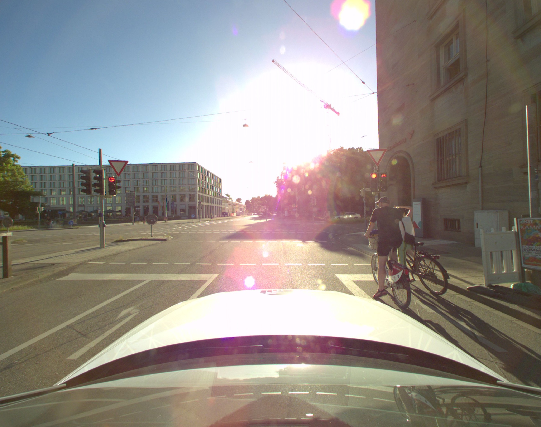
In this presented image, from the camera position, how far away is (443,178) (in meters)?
9.08

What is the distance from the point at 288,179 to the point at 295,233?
3705 centimetres

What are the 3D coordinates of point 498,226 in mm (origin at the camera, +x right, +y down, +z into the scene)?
(4108, 262, 3707)

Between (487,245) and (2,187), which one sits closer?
(487,245)

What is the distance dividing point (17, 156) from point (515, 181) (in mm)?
71749

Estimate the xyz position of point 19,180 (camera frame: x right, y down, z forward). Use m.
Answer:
(-45.87, -5.59, 36.44)

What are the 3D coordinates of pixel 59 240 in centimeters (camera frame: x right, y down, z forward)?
(-1403, 185, 1321)

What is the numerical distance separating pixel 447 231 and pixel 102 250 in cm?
1478

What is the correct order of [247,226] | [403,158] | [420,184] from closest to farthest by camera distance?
[420,184]
[403,158]
[247,226]

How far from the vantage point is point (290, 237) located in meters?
13.1

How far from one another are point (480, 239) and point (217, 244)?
30.7 feet

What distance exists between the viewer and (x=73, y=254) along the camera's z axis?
7.81m

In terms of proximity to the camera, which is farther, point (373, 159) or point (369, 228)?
point (373, 159)

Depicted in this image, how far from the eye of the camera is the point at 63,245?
1095cm

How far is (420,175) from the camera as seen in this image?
1039 centimetres

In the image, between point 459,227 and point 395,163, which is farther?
point 395,163

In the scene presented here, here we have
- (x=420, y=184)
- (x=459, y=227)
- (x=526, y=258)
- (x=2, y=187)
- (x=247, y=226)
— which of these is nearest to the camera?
(x=526, y=258)

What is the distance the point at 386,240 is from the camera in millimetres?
3587

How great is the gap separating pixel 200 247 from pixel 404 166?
545 inches

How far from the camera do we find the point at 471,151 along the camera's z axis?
7656 mm

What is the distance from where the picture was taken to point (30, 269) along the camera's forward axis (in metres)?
5.71

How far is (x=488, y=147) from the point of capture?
23.2ft

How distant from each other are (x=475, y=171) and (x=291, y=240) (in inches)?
325
